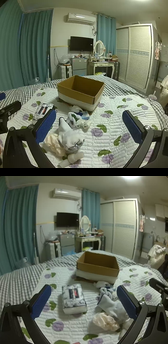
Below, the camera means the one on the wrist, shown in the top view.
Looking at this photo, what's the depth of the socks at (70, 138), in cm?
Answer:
17.4 cm
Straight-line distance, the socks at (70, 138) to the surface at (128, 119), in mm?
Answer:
167 mm
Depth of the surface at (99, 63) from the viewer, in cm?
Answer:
213.4 cm
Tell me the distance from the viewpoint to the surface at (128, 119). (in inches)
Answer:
3.1 in
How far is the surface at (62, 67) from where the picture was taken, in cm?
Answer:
178.7 cm
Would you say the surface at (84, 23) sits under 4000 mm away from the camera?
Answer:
yep
